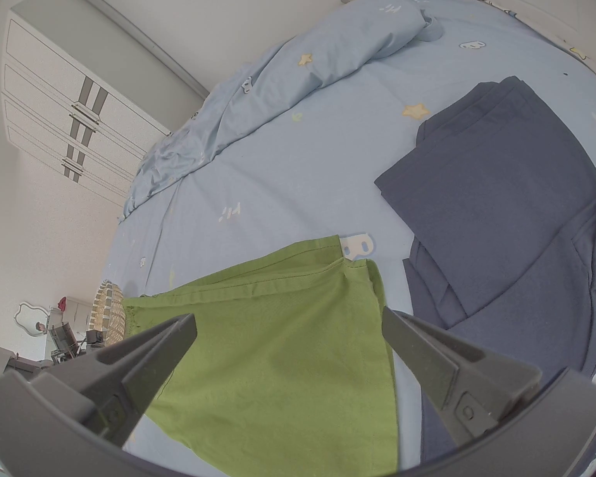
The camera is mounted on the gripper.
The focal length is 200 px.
What distance separates the spot at <313, 336> from the camera? -> 18.2 cm
Checking: how far is the spot at <324, 77> from my camera right now? -> 32.6 cm
When you look at this picture and think about how far things are from the camera, which would you say is nearer, the spot at <265, 56> or the spot at <388, 83>? -> the spot at <388, 83>
is the spot at <367, 173> further away than 50 cm from cam
Answer yes or no. -> no
depth from camera for the spot at <349, 107> -> 28.6 cm
camera to the spot at <384, 164> distance pls -> 21.9 cm
Judging from the image, how far is the spot at <367, 173> from the spot at <388, 83>? -> 18.8 cm
Distance from the spot at <324, 77> to the spot at <265, 56>? -> 25.6 cm
